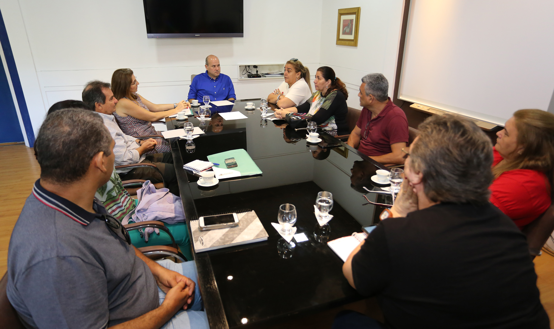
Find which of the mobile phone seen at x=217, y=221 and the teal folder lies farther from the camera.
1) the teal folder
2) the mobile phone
1
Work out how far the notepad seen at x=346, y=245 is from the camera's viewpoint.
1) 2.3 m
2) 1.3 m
2
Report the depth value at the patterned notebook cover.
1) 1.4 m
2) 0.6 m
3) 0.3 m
1
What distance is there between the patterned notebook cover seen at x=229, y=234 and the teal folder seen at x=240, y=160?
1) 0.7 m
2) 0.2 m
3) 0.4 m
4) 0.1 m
1
